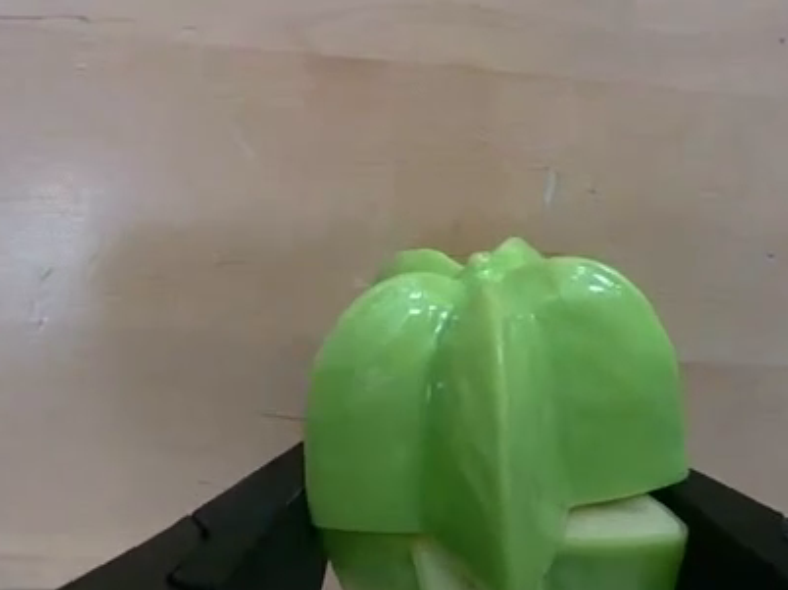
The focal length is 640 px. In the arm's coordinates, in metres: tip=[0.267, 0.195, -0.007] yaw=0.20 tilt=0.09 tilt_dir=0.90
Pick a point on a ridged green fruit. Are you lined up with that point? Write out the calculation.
Ridged green fruit: at (496, 461)
Where the gripper would land: (480, 469)
Offset right in the image ~ -0.004 m
Offset up in the image ~ 0.017 m
Image right, in the arm's axes = (cos(yaw), sin(yaw)) = (cos(0.20), sin(0.20)) = (0.980, 0.199)
Image up, in the arm's axes = (-sin(yaw), cos(yaw)) = (-0.199, 0.980)
Move = offset right * image right + offset up * image up = -0.004 * (0.980, 0.199) + 0.017 * (-0.199, 0.980) = (-0.007, 0.016) m
Goal = tip + move = (0.267, 0.195) + (-0.007, 0.016) = (0.260, 0.211) m
Distance to move = sqrt((-0.007)**2 + 0.016**2) = 0.017 m
Lined up (within 0.02 m)? 0.017 < 0.02, so yes
